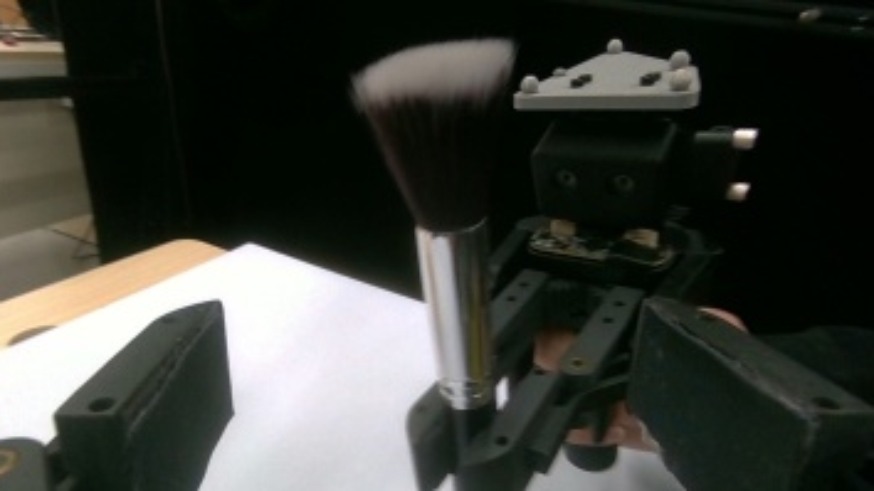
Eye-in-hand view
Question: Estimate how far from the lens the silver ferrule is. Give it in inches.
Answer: Around 4 inches.

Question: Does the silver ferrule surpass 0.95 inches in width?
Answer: No.

